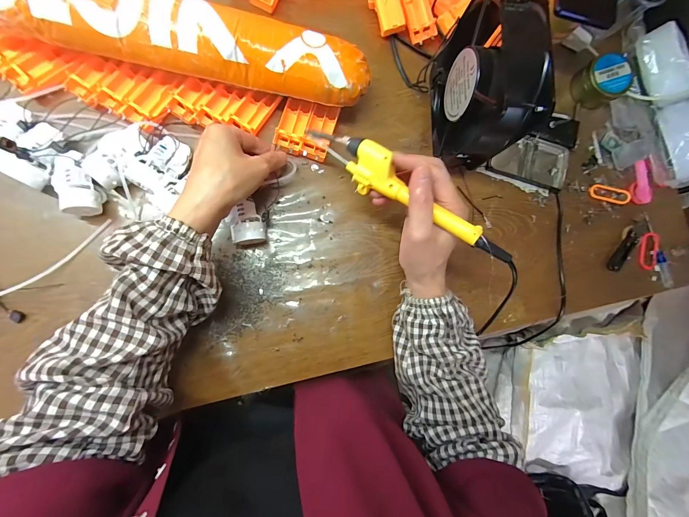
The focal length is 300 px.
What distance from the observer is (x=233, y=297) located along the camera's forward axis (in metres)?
0.36

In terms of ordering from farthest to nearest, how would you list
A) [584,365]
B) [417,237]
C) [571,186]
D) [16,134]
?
[584,365], [571,186], [16,134], [417,237]

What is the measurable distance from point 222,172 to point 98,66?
24.2cm

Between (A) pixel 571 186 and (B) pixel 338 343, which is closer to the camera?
(B) pixel 338 343

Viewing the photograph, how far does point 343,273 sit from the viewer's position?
0.39 m

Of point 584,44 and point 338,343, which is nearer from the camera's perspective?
point 338,343

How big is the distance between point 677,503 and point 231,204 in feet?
3.29

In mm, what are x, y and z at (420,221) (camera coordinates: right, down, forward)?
(70, -34, 274)

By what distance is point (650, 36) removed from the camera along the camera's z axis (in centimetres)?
42.5

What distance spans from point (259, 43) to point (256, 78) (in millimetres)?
34

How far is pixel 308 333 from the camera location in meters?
0.37

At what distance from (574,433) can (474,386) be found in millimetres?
399

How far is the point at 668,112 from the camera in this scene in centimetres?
42.8

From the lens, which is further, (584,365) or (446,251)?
(584,365)

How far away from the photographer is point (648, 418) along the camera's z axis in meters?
0.59

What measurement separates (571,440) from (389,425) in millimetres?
498

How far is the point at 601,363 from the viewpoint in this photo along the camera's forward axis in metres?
0.56

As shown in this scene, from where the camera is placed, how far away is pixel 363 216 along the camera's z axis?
1.301ft

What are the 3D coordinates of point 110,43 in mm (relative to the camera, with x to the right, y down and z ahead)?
(-236, -216, 303)

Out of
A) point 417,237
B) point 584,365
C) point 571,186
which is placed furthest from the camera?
point 584,365

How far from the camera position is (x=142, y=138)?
0.34 meters

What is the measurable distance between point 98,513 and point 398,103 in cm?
50.9

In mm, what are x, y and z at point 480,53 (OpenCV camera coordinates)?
(139, -209, 307)
